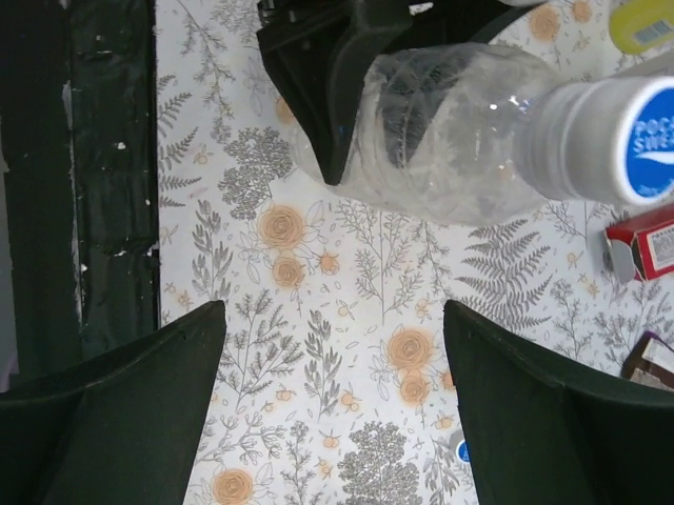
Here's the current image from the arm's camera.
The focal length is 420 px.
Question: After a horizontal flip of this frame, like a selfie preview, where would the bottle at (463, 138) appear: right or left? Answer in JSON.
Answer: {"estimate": "left"}

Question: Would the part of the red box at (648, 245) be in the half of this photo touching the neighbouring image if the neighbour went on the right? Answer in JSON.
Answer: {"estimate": "yes"}

